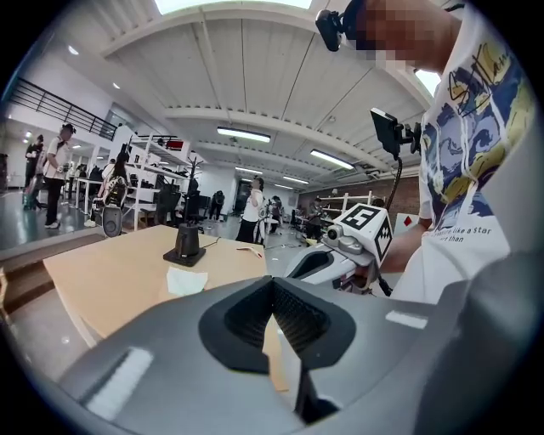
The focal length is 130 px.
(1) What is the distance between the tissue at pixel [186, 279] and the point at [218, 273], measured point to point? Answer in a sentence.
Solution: distance from the tissue at pixel [186, 279] to the point at [218, 273] is roughly 0.25 meters
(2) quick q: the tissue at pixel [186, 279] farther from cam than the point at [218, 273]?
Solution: no
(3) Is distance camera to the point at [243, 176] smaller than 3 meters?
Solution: no
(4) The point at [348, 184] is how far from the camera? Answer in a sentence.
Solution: The range from the camera to the point at [348, 184] is 4.31 meters.
